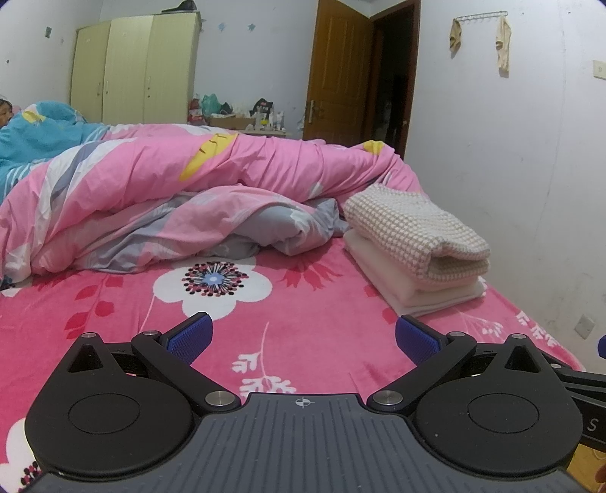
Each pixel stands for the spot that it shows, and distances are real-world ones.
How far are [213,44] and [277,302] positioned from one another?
2.59 m

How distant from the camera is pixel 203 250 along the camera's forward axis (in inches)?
24.28

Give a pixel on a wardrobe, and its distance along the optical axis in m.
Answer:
(136, 68), 1.549 m

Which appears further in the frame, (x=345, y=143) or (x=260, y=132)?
(x=345, y=143)

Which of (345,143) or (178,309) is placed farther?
(345,143)

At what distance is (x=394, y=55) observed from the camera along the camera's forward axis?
2.14m

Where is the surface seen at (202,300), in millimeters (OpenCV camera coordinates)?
(-189, 95, 498)

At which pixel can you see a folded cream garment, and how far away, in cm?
(409,292), 49.1 cm

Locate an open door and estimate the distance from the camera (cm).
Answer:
(341, 68), 219.9 cm

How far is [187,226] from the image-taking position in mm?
563

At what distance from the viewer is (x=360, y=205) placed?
1.997ft

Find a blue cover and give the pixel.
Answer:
(34, 137)

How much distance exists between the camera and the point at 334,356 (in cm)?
40.9

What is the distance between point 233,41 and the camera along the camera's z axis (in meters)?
2.04

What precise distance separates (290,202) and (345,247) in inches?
8.73

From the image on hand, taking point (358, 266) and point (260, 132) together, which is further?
point (260, 132)

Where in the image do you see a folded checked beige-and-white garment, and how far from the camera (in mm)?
[412, 231], 476 mm

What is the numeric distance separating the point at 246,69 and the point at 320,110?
80.9 cm

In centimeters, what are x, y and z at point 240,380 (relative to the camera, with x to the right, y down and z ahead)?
(-8.4, 17.5, 34.4)

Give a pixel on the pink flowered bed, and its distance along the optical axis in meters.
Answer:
(303,325), 0.469 meters

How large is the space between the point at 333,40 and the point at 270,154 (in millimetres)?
2100

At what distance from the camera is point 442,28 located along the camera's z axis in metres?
1.36

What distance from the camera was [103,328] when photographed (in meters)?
0.38
